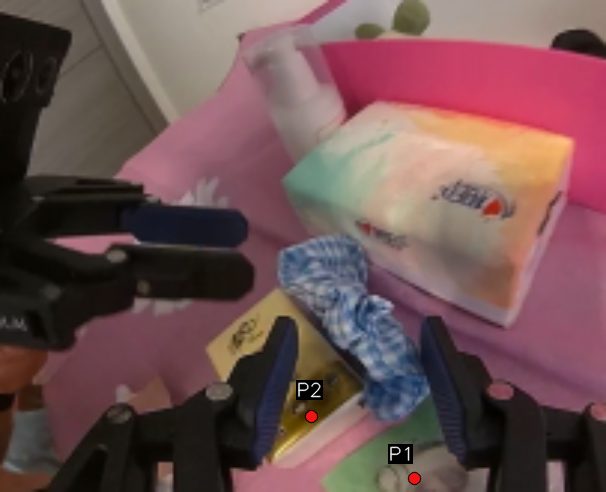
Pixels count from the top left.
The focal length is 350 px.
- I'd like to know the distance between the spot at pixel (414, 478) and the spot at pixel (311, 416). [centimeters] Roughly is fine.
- 5 cm.
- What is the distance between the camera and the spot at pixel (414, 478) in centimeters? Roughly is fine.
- 10 cm.
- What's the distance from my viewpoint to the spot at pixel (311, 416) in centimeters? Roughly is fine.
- 12 cm.
